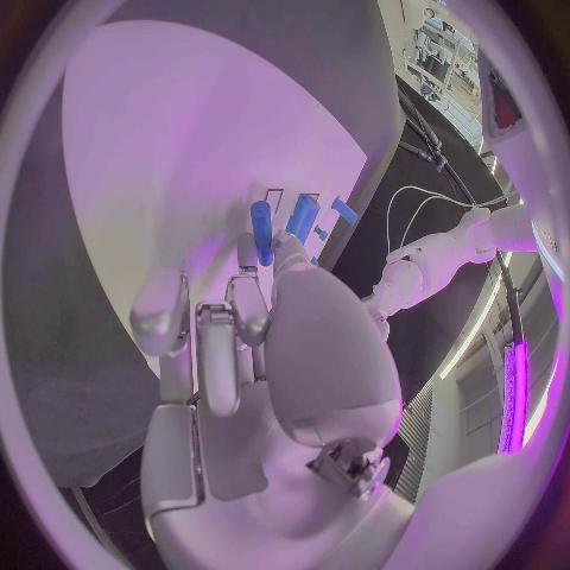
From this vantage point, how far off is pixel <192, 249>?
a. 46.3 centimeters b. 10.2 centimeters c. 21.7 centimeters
b
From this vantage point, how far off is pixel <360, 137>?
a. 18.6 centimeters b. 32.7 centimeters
a
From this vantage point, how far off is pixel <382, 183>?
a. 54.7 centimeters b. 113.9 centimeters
a
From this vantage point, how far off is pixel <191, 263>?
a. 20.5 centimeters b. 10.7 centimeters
b
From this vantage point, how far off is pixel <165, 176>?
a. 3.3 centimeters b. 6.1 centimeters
b
